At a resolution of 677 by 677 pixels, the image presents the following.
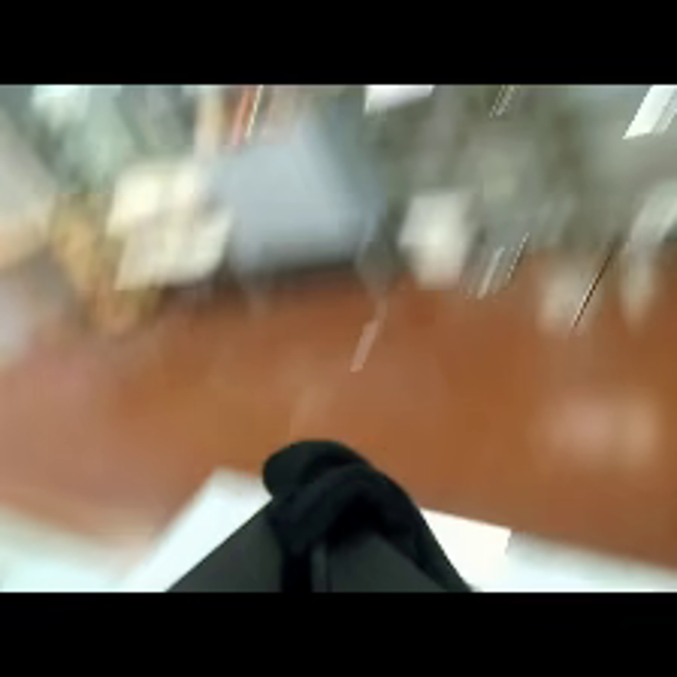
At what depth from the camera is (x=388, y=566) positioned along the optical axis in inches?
5.58

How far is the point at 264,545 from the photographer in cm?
15.4

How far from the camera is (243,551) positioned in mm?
149
